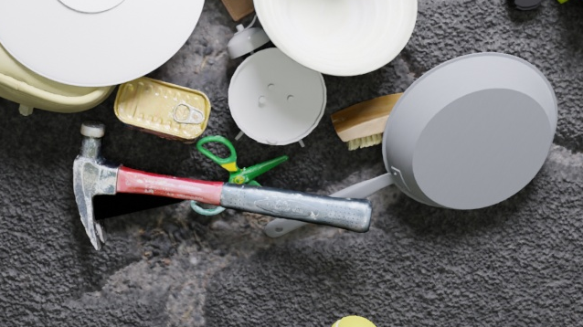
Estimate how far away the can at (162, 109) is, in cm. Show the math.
Opposite edges: (115, 97), (208, 120)
True size across the view: about 10.4 cm
Size in pixels = sqrt((208 - 115)^2 + (120 - 97)^2) = 96 px
Focal length: about 840 px
Distance = focal length * true size / size in pixels = 840 * 10.4 / 96 = 91.0 cm
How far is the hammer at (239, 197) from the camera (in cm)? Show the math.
Opposite edges: (81, 148), (369, 229)
True size across the view: about 32.7 cm
Size in pixels = sqrt((369 - 81)^2 + (229 - 148)^2) = 299 px
Distance = focal length * true size / size in pixels = 840 * 32.7 / 299 = 91.9 cm
